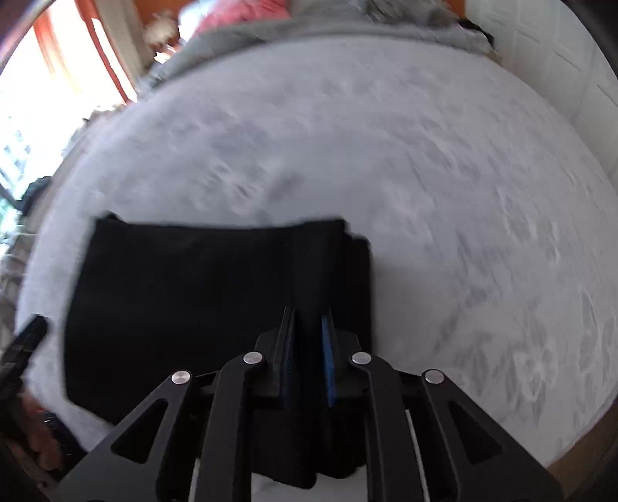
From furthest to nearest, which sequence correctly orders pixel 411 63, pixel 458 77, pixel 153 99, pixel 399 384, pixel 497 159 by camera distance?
pixel 153 99 → pixel 411 63 → pixel 458 77 → pixel 497 159 → pixel 399 384

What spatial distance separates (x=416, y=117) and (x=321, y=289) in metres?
0.33

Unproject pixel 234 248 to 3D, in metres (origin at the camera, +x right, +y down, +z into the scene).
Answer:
(-0.052, -0.002, 0.166)

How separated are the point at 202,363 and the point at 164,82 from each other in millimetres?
1026

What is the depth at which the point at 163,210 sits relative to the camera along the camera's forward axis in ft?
0.88

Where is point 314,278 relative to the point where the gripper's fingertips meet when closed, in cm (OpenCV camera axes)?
(0.3, -2.0, 1.0)

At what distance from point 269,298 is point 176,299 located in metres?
0.07

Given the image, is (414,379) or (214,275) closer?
(414,379)

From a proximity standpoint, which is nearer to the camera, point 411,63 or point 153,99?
point 411,63

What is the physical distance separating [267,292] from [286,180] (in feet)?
0.50

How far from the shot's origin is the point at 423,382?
0.06m

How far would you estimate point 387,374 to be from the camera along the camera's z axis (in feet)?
0.23

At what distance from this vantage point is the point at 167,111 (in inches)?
18.13

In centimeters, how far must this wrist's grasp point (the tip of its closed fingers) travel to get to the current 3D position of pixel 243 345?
4.8

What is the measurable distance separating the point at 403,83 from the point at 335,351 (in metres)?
0.52

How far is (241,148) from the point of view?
30.7 centimetres

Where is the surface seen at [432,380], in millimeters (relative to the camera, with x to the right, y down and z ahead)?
(42, 43, 63)

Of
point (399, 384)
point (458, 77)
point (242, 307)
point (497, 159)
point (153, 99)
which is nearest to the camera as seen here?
point (399, 384)

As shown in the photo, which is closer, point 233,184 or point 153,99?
point 233,184

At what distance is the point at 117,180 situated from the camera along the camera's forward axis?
1.099 feet

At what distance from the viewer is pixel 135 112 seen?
1.800ft

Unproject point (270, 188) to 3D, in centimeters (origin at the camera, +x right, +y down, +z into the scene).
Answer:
(-4.1, -6.9, 25.7)

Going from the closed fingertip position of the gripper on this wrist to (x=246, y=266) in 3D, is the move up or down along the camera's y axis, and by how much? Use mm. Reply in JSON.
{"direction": "up", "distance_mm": 26}

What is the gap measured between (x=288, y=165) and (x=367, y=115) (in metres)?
0.16

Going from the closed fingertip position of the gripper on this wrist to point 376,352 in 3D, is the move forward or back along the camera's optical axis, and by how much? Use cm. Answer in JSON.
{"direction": "forward", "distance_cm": 3.4}

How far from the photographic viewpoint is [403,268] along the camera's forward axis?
19.3 centimetres

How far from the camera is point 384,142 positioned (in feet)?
0.91
